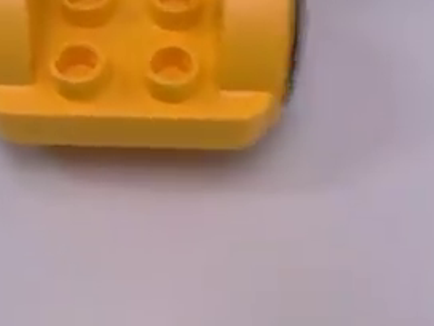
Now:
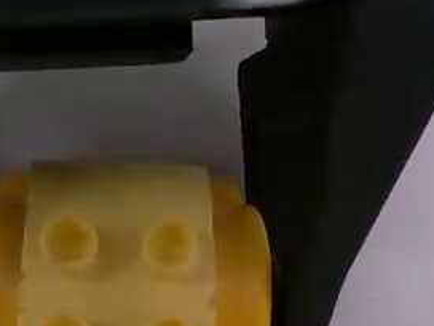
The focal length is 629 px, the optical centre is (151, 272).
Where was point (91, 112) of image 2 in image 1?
out of view
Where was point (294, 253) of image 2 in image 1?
out of view
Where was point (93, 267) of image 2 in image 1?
out of view
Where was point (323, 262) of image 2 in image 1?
out of view
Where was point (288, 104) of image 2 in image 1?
out of view
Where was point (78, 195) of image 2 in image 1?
out of view
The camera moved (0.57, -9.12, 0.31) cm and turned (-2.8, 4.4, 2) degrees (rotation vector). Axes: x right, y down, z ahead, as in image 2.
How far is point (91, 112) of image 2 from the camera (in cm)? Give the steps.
In image 1: out of view, so can't triangulate
Depth ≈ 15.6 cm
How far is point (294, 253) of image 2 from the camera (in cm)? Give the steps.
In image 1: out of view, so can't triangulate
Depth ≈ 10.5 cm
